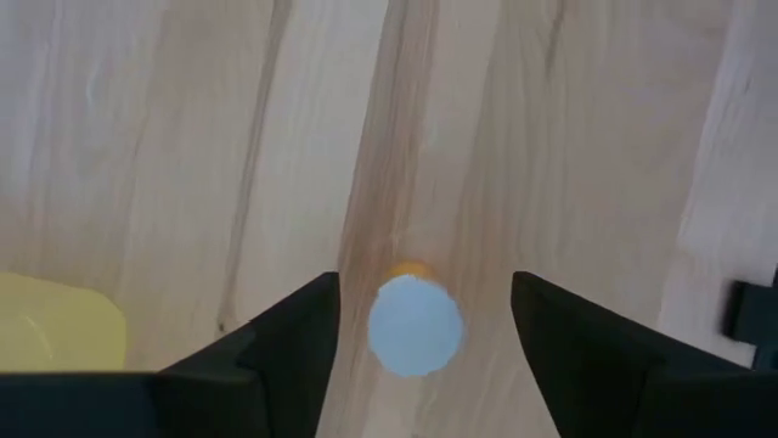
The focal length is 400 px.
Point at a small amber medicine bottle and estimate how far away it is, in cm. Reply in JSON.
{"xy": [415, 323], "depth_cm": 10.8}
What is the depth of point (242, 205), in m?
0.169
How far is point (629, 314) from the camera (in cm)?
16.9
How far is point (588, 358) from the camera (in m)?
0.071
